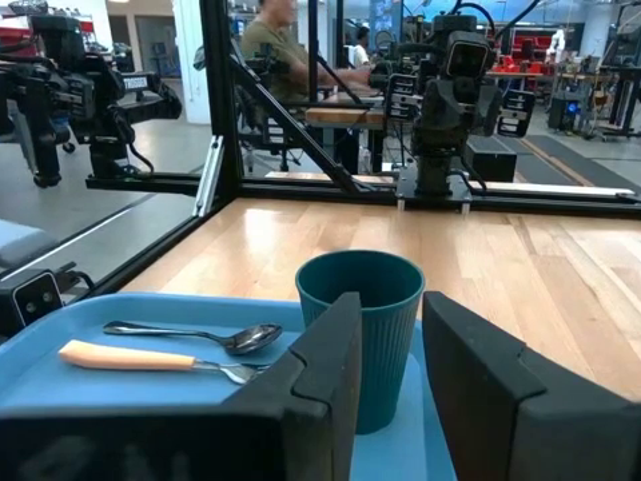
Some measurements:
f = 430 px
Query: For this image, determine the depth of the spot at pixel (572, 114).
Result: ~4.275 meters
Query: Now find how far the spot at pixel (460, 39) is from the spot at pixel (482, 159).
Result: ~1.709 meters
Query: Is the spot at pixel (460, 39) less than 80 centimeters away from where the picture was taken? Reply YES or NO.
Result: YES
